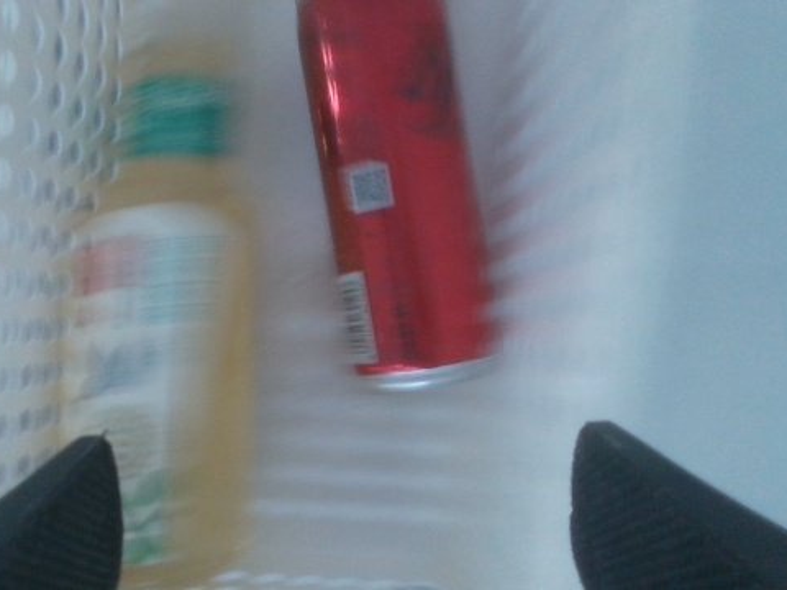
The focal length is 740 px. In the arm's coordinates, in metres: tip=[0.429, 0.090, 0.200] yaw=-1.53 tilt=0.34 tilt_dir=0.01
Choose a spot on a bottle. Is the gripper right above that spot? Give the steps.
Bottle: at (161, 346)
Spot straight below the gripper: (330, 363)
Offset right in the picture ≈ -0.050 m
Offset up in the picture ≈ 0.016 m
Picture right, in the arm's axes = (cos(yaw), sin(yaw)) = (cos(-1.53), sin(-1.53)) = (0.041, -0.999)
Picture up, in the arm's axes = (-sin(yaw), cos(yaw)) = (0.999, 0.041)
Move = offset right × picture right + offset up × picture up = -0.050 × (0.041, -0.999) + 0.016 × (0.999, 0.041) = (0.014, 0.051) m
Goal = tip + move = (0.429, 0.090) + (0.014, 0.051) = (0.443, 0.141) m
Distance to move = √(0.014² + 0.051²) = 0.053 m
Lined up (within 0.02 m)? 0.053 ≥ 0.02, so no
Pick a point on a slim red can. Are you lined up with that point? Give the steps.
Slim red can: at (376, 48)
Spot straight below the gripper: (330, 363)
Offset right in the picture ≈ 0.017 m
Offset up in the picture ≈ 0.106 m
Picture right, in the arm's axes = (cos(yaw), sin(yaw)) = (cos(-1.53), sin(-1.53)) = (0.041, -0.999)
Picture up, in the arm's axes = (-sin(yaw), cos(yaw)) = (0.999, 0.041)
Move = offset right × picture right + offset up × picture up = 0.017 × (0.041, -0.999) + 0.106 × (0.999, 0.041) = (0.107, -0.013) m
Goal = tip + move = (0.429, 0.090) + (0.107, -0.013) = (0.536, 0.077) m
Distance to move = √(0.107² + (-0.013)²) = 0.108 m
Lined up (within 0.02 m)? 0.108 ≥ 0.02, so no
